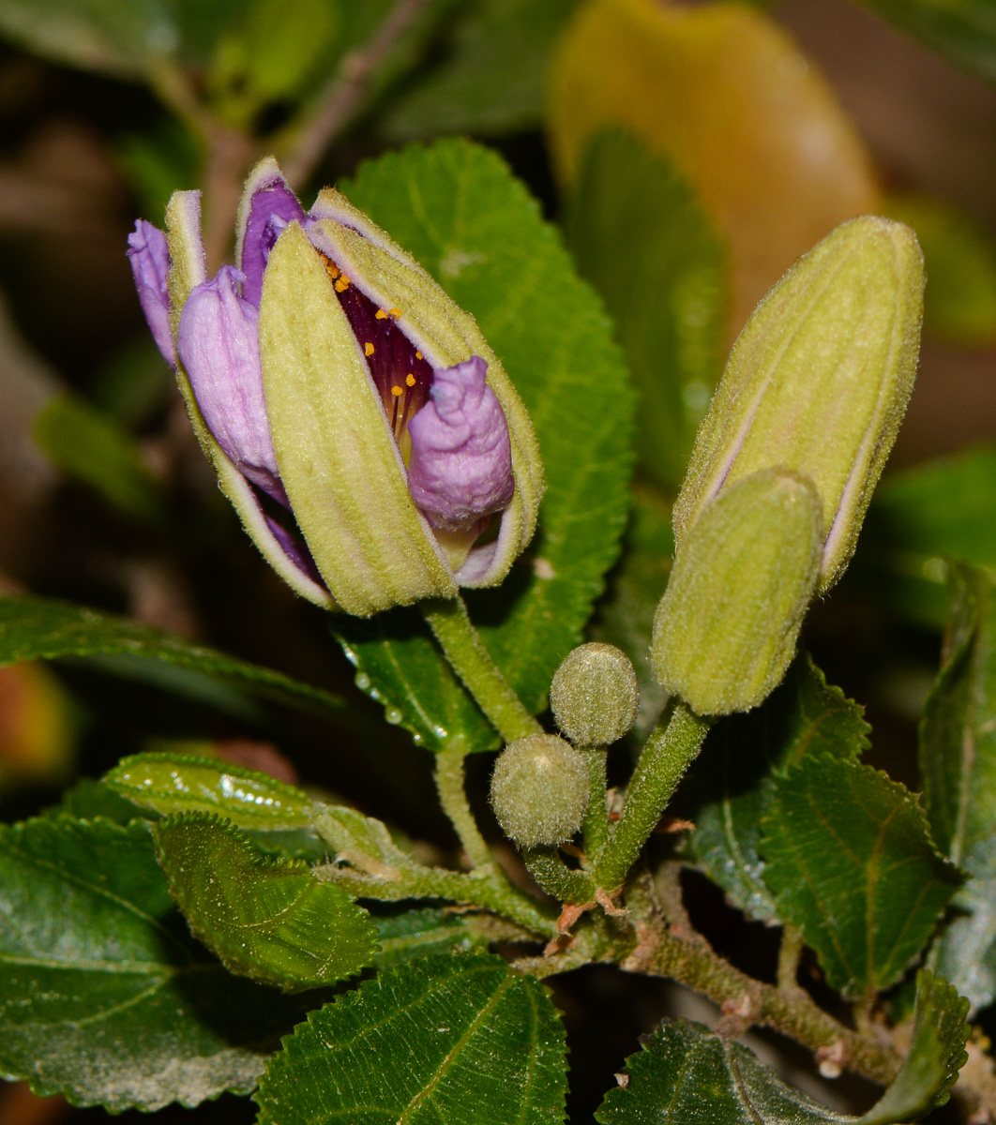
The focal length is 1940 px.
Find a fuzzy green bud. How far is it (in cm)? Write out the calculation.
Location: (820, 382)
Endpoints: (681, 541), (890, 220)
Size in the image = sqrt((890 - 681)^2 + (541 - 220)^2) = 383 px
Actual size ≈ 1.4 cm
Distance from the camera = focal length * actual size / size in the image = 1940 * 1.4 / 383 = 7.1 cm
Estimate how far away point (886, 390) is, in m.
0.071
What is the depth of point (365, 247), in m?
0.073
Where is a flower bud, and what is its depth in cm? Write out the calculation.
Location: (341, 398)
Endpoints: (182, 192), (483, 584)
Size in the image = sqrt((483 - 182)^2 + (584 - 192)^2) = 494 px
Actual size ≈ 1.8 cm
Distance from the camera = focal length * actual size / size in the image = 1940 * 1.8 / 494 = 7.1 cm
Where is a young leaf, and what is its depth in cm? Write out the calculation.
Location: (545, 375)
Endpoints: (463, 141), (540, 703)
Size in the image = sqrt((540 - 463)^2 + (703 - 141)^2) = 567 px
Actual size ≈ 2.7 cm
Distance from the camera = focal length * actual size / size in the image = 1940 * 2.7 / 567 = 9.2 cm
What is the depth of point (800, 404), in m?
0.071
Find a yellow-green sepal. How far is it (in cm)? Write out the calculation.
Location: (219, 461)
Endpoints: (173, 195), (308, 600)
Size in the image = sqrt((308 - 173)^2 + (600 - 195)^2) = 427 px
Actual size ≈ 1.6 cm
Distance from the camera = focal length * actual size / size in the image = 1940 * 1.6 / 427 = 7.3 cm
